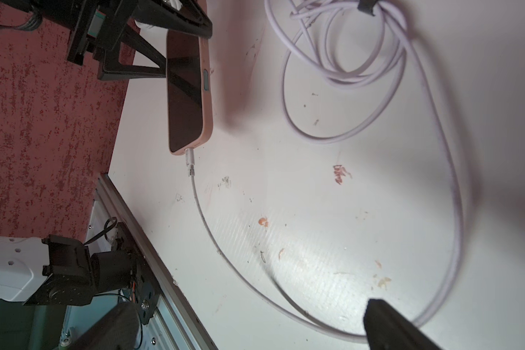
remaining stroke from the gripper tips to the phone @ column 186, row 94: 7.5 inches
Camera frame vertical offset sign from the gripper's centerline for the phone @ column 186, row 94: Up
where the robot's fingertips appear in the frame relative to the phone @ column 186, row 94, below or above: Below
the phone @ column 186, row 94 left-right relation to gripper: Left
